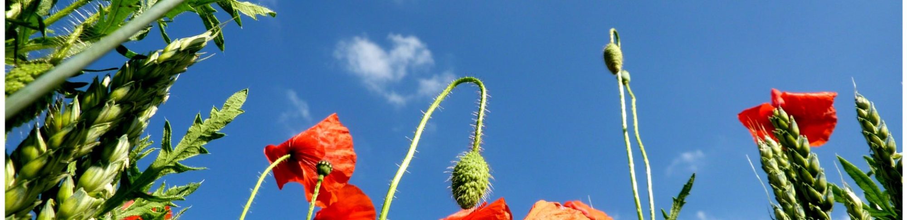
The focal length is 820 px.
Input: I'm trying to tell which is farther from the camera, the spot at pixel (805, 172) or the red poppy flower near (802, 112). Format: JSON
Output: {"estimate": "red poppy flower near (802, 112)"}
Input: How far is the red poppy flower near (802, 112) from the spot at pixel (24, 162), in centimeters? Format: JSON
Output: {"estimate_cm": 39.7}
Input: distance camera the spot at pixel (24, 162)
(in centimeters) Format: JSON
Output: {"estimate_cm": 19.9}
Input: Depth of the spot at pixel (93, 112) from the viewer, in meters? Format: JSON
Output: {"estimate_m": 0.202}
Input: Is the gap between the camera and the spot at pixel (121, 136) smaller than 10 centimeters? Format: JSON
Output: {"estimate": false}
